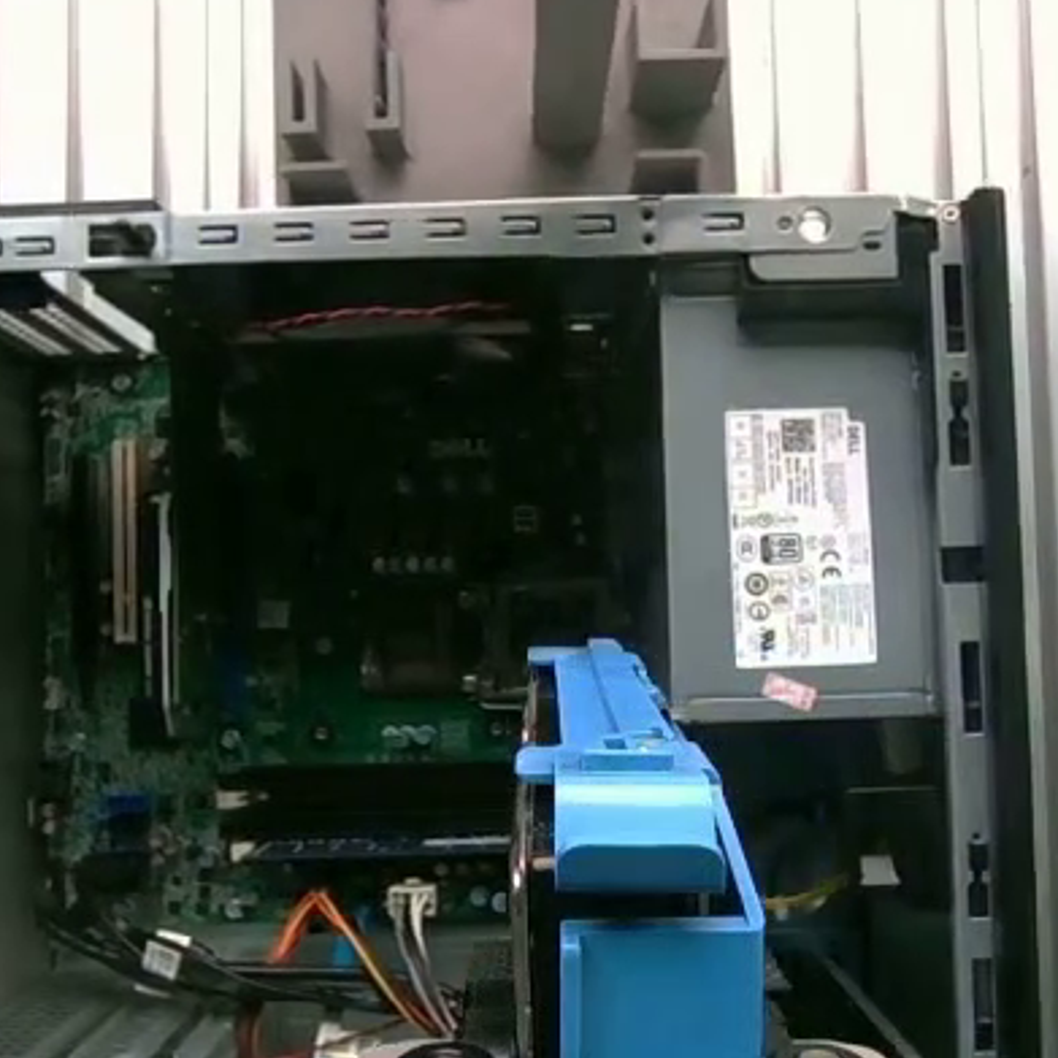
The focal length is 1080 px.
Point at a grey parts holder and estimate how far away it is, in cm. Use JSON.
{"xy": [461, 66], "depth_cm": 48.4}
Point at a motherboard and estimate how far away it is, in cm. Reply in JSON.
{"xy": [307, 566], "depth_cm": 46.2}
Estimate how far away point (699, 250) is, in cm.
31.4
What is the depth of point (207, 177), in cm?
48.8
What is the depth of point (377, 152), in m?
0.48
